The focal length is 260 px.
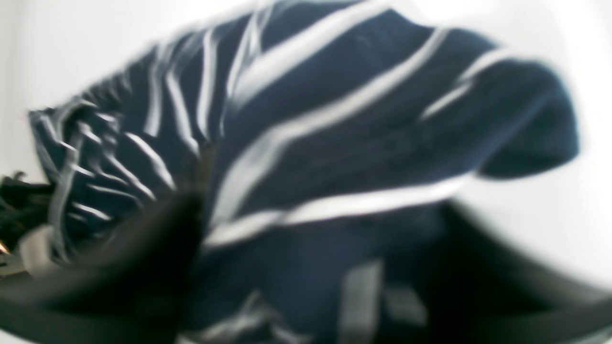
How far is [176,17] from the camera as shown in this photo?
0.187 m
